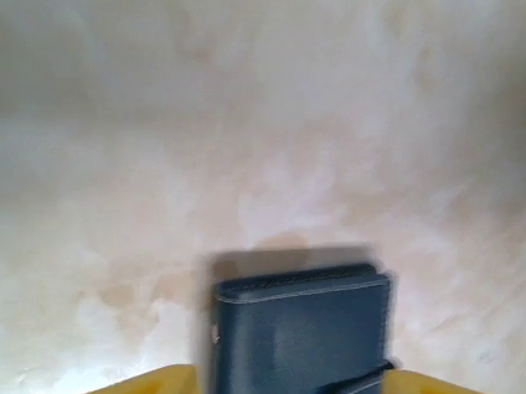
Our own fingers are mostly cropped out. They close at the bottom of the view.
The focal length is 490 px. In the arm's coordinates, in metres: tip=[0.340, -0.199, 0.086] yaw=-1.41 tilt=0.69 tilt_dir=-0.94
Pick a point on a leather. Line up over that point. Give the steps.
Leather: at (302, 336)
Where the gripper would land: (152, 292)
Error right in the image ≈ 0.046 m
Error up in the image ≈ -0.021 m
Image right, in the arm's axes = (cos(yaw), sin(yaw)) = (cos(-1.41), sin(-1.41)) = (0.160, -0.987)
Image up, in the arm's axes = (-sin(yaw), cos(yaw)) = (0.987, 0.160)
Move = error right * image right + error up * image up = 0.046 * (0.160, -0.987) + (-0.021) * (0.987, 0.160) = (-0.013, -0.049) m
Target = tip + move = (0.340, -0.199) + (-0.013, -0.049) = (0.327, -0.248) m
Length of the move = sqrt((-0.013)^2 + (-0.049)^2) = 0.051 m
Lined up before moving (within 0.02 m)? 0.051 >= 0.02, so no
